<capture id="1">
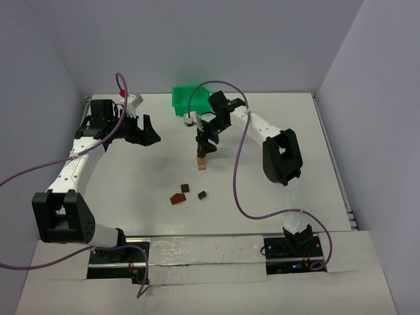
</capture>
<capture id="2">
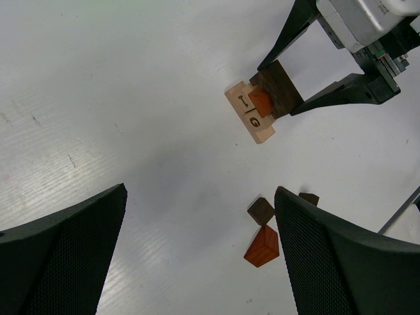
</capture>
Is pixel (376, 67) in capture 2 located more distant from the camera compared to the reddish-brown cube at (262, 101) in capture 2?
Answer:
nope
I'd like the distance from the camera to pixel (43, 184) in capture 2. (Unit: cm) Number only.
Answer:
28.2
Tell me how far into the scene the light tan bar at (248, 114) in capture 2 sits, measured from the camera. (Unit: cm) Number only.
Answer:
35.0
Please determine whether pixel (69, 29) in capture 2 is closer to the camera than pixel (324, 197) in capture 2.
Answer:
yep
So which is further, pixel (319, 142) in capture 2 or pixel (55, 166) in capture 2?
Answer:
pixel (319, 142) in capture 2
